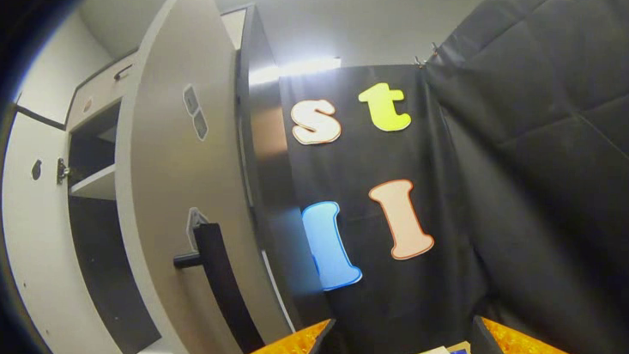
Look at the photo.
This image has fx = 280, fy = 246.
Looking at this photo, what's the depth of the point at (601, 302)?
A) 15.1 cm B) 7.0 cm C) 3.2 cm D) 32.7 cm
=> D
Ranking the point at (265, 139) and the point at (530, 143) by distance from the camera, which comes out farther?
A) the point at (265, 139) B) the point at (530, 143)
=> B
The point at (372, 4) is how far from the camera?
A) 261.2 cm B) 126.2 cm C) 87.7 cm D) 181.5 cm
=> B
Give me the depth of the point at (538, 186).
A) 30.8 cm B) 57.1 cm C) 105.8 cm
=> B
